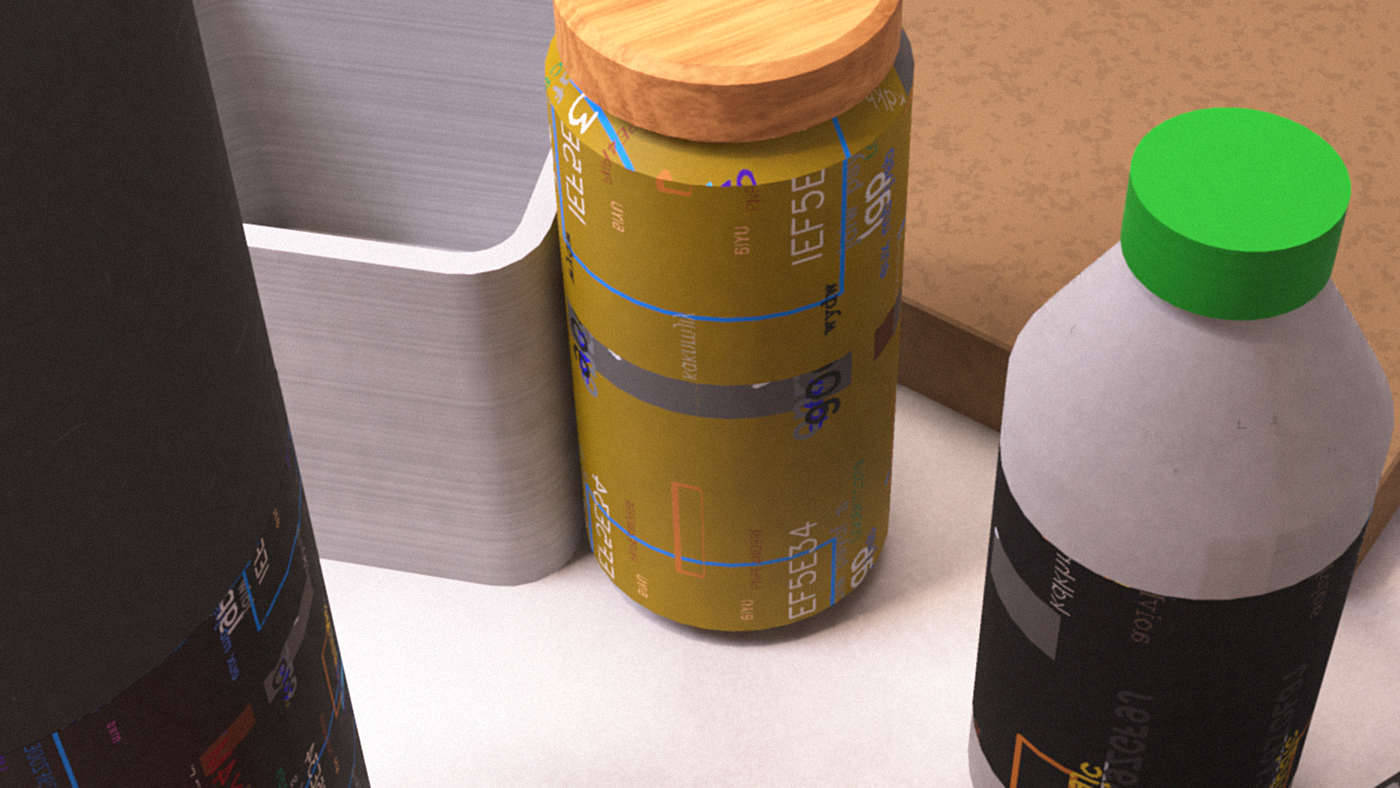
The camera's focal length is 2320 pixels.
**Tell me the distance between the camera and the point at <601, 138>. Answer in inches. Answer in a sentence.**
The estimated depth of the point at <601, 138> from the camera is 14.3 in.

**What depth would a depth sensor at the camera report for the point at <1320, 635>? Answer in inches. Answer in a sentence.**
From the lens, the point at <1320, 635> is about 14.3 in away.

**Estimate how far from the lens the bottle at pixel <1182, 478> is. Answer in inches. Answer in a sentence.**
The distance between the lens and the bottle at pixel <1182, 478> is 13.0 in.

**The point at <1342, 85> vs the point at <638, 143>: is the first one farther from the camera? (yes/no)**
yes

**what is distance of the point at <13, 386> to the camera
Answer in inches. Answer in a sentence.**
The estimated depth of the point at <13, 386> from the camera is 8.4 in.

